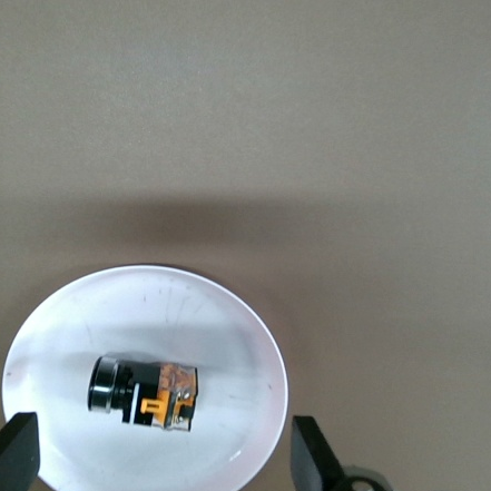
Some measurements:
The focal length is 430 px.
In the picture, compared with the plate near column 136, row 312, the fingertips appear lower.
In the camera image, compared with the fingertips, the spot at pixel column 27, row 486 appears lower.
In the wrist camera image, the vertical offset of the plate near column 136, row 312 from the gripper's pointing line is 0.017 meters up.
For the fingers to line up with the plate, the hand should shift 0.028 meters to the left.
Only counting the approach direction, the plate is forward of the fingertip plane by 0.123 meters.
